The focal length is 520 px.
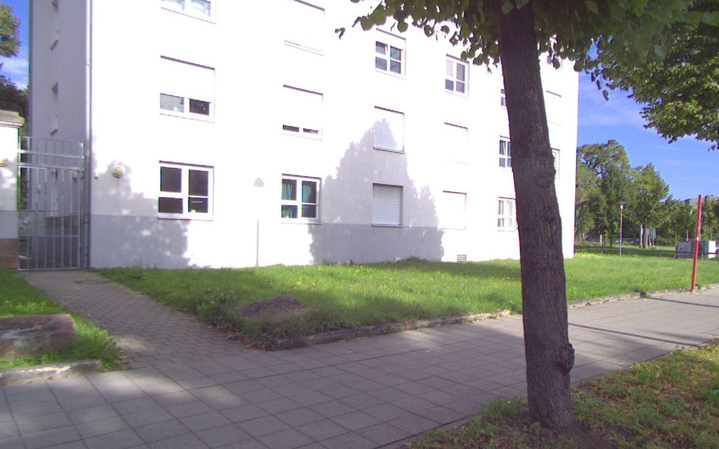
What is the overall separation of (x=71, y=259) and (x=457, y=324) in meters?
10.1

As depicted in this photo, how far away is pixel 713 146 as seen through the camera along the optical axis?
448 inches

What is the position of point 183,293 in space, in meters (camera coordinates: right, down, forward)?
(-3.12, 1.18, 9.23)

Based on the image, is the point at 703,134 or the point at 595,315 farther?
the point at 703,134

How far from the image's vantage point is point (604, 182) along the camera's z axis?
60.9m

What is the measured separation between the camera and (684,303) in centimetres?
1090

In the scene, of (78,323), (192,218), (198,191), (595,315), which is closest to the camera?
(78,323)

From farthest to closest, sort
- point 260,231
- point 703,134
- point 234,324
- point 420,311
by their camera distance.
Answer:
point 260,231 > point 703,134 > point 420,311 > point 234,324

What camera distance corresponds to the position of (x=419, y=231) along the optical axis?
66.1 ft

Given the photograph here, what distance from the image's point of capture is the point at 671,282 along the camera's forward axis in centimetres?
1350

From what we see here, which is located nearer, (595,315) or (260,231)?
(595,315)

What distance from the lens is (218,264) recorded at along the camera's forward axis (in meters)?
15.0

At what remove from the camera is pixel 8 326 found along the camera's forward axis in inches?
202

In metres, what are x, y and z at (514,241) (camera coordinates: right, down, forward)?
(7.26, 0.79, 24.11)

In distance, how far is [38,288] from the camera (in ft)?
29.9

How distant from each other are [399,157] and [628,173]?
49.5m

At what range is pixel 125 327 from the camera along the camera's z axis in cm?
666

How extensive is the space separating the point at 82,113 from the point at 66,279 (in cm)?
492

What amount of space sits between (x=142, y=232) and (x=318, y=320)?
29.2 ft

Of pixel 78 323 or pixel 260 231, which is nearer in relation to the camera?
pixel 78 323

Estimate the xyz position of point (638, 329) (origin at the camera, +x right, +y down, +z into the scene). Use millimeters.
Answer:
(4252, 1537, 7751)

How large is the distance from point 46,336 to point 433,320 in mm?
4837

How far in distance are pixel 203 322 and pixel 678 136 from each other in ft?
31.9
